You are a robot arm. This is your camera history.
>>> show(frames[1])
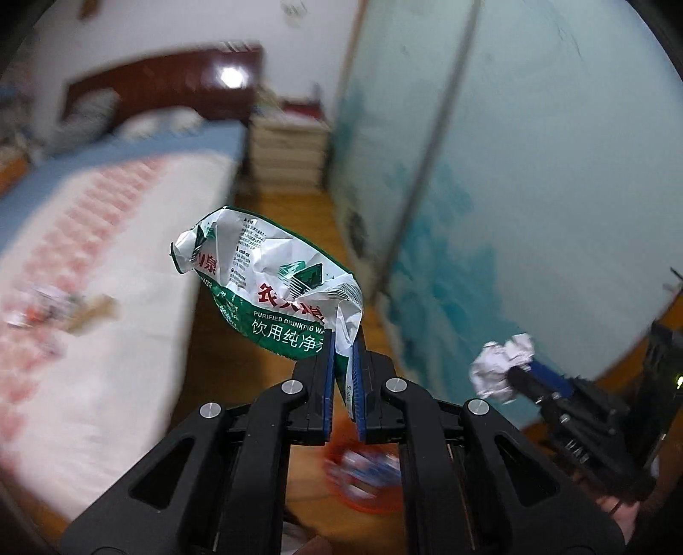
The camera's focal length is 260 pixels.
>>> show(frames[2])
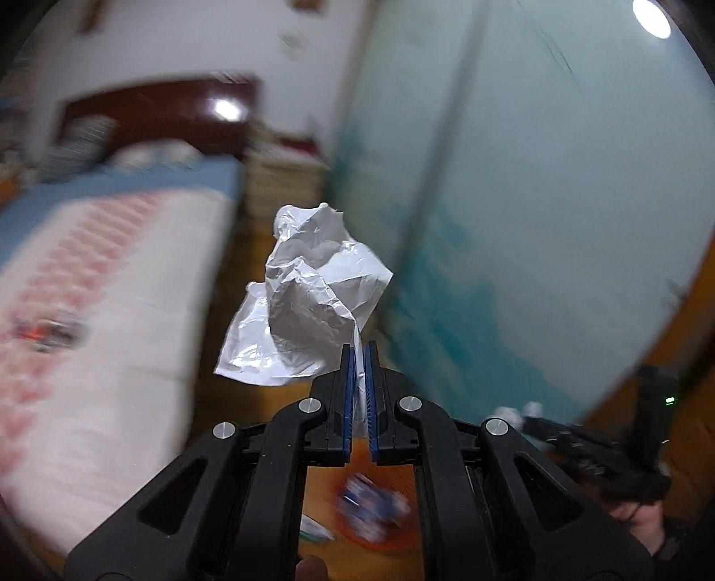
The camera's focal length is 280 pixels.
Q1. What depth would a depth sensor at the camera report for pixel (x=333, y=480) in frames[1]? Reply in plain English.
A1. About 56.8 cm from the camera.

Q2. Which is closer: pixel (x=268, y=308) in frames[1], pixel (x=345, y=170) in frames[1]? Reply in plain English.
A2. Pixel (x=268, y=308) in frames[1] is the nearer one.

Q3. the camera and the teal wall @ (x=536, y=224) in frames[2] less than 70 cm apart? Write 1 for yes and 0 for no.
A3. 1

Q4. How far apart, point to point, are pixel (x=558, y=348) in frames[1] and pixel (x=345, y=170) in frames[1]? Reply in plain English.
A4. My estimate is 144.2 cm.

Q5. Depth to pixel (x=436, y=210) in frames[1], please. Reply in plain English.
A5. 74.3 cm or so.

